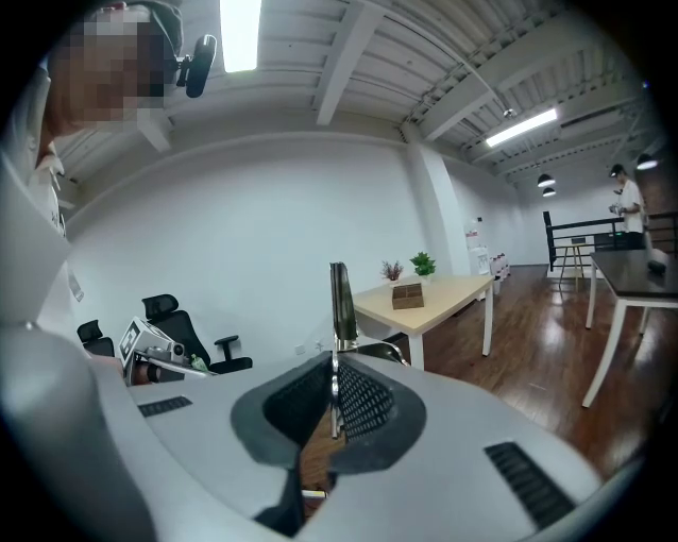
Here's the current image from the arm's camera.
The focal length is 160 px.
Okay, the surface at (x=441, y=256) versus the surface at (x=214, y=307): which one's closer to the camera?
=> The surface at (x=214, y=307).
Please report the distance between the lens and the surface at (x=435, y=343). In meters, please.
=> 1.54 m.
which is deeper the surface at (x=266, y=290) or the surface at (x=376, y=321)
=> The surface at (x=376, y=321).
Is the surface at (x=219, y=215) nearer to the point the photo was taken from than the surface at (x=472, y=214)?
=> Yes.
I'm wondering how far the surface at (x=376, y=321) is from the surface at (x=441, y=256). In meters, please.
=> 1.27 m.
